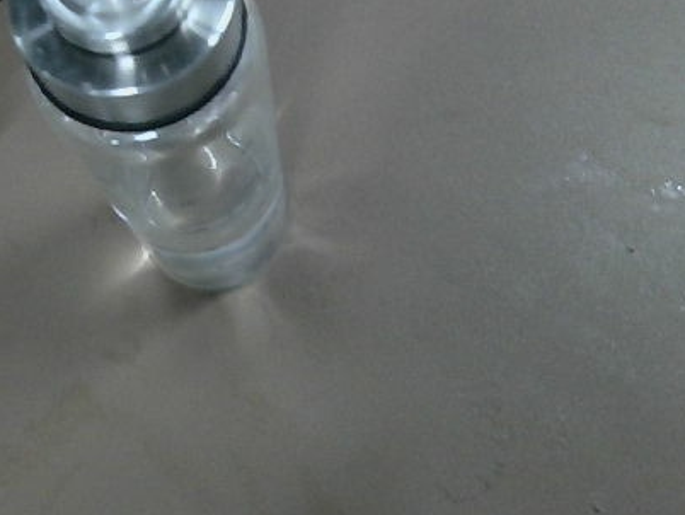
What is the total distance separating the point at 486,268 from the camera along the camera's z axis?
324 millimetres

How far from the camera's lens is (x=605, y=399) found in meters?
0.31

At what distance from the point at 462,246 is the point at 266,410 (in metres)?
0.10

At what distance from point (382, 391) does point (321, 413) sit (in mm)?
25

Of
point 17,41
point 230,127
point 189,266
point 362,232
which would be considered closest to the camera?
point 17,41

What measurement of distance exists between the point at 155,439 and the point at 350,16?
19.8 cm

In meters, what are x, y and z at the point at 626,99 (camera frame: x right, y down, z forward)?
(0.119, -0.067, 0.343)

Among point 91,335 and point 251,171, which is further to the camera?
point 91,335

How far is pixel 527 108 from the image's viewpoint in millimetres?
340

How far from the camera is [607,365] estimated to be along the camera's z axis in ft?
1.04

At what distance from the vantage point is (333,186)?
0.33m

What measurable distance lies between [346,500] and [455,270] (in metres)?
0.10

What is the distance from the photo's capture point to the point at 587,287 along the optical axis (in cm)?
32.4

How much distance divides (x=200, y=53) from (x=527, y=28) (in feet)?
0.73

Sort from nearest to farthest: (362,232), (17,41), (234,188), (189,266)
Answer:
(17,41) < (234,188) < (189,266) < (362,232)

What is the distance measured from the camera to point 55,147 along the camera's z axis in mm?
329

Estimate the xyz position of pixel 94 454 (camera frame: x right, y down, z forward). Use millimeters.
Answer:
(-96, 77, 302)

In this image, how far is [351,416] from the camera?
309mm

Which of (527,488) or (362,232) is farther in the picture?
(362,232)

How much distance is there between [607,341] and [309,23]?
182 mm

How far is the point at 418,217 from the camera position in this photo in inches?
12.91

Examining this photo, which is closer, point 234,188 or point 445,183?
point 234,188

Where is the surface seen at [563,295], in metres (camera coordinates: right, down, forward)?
(0.087, 0.015, 0.323)
